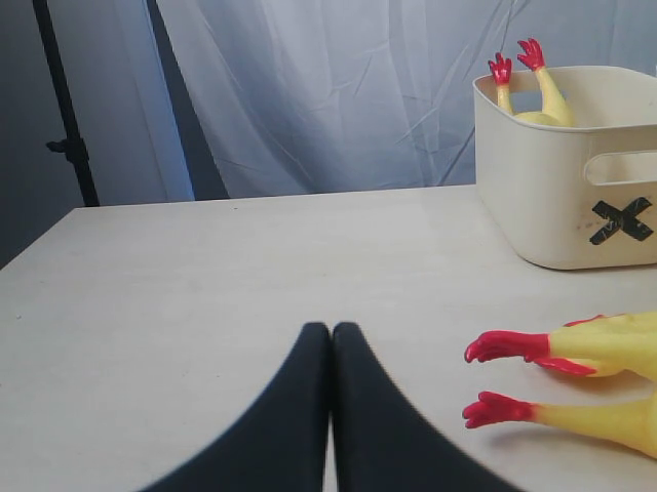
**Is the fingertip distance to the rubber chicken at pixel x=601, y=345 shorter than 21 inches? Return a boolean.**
True

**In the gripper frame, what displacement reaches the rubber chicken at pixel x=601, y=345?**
Right by 7.5 inches, down by 5.3 inches, forward by 8.0 inches

